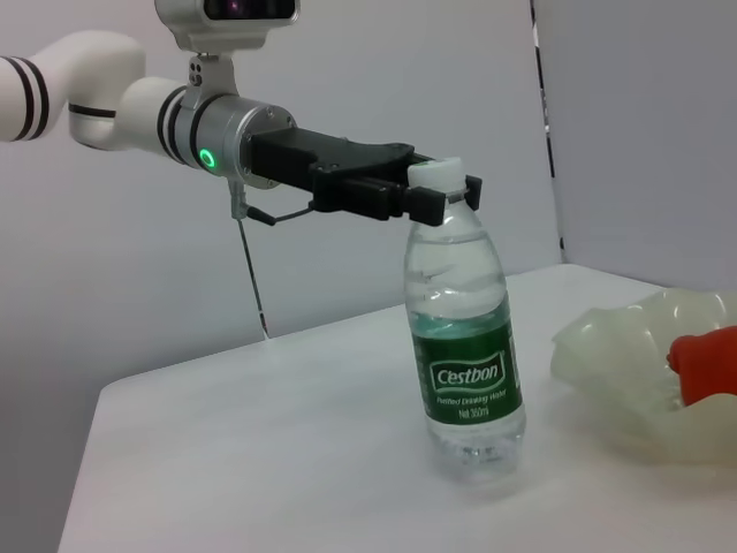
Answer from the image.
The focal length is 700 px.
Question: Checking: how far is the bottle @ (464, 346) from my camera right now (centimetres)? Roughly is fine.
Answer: approximately 41 cm

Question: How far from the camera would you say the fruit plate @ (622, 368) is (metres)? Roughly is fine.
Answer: approximately 0.52 m

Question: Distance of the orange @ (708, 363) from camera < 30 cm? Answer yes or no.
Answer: no

